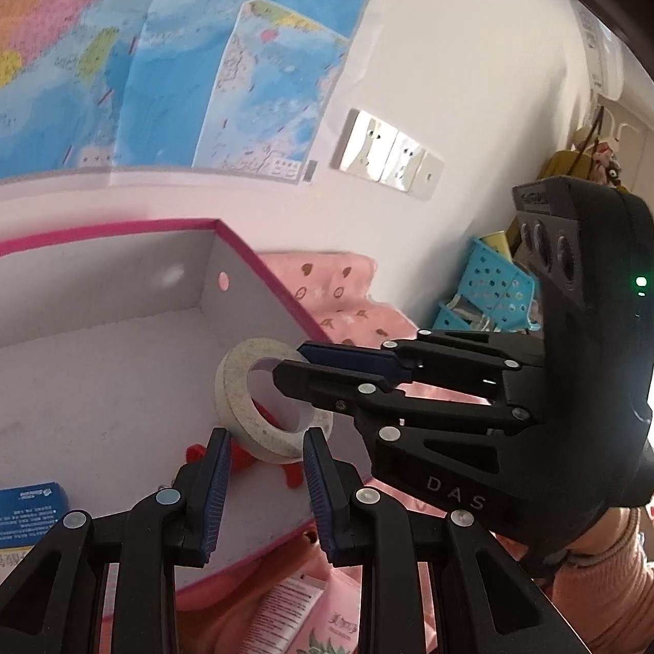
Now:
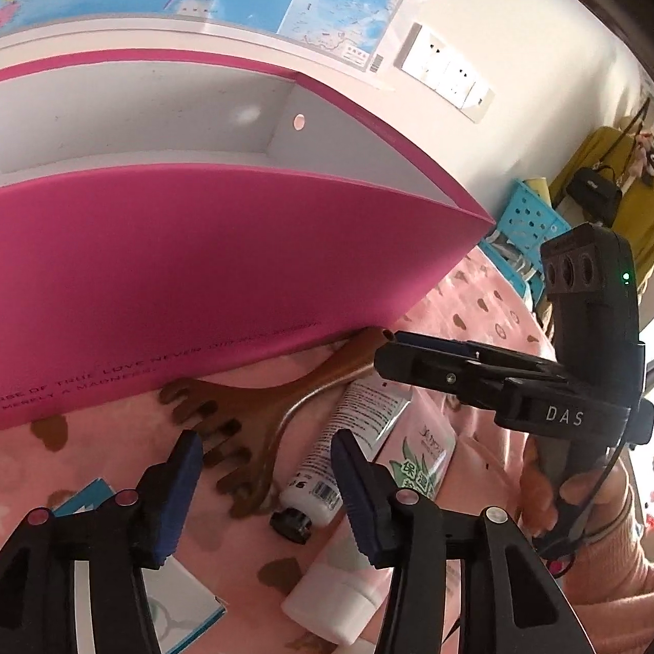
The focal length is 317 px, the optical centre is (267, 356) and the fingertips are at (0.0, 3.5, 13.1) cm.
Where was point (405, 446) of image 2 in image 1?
[312, 635]
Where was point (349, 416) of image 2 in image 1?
[269, 618]
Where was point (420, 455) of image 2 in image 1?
[326, 640]
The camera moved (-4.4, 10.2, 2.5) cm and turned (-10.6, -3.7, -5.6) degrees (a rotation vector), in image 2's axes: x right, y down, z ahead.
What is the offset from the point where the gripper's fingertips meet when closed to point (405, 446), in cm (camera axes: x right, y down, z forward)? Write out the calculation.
In image 1: (312, 635)
Lens distortion: too large to triangulate
Depth by eye ≈ 13.8 cm
Right of the camera ≈ 6.7 cm
Down from the camera ≈ 4.4 cm
Offset = (right, down, depth) - fingertips = (6.7, 4.4, 13.8) - (0.0, 3.5, 13.1) = (6.7, 0.9, 0.7) cm
Would closing now pinch that exact spot? no
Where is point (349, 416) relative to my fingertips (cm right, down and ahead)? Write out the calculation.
In image 1: (269, 618)
Lens distortion: too large to triangulate
Depth by eye ≈ 14.5 cm
Right of the camera ≈ 3.9 cm
Down from the camera ≈ 2.9 cm
Offset = (right, down, depth) - fingertips = (3.9, 2.9, 14.5) - (0.0, 3.5, 13.1) = (3.9, -0.6, 1.4) cm
Would closing now pinch that exact spot? no
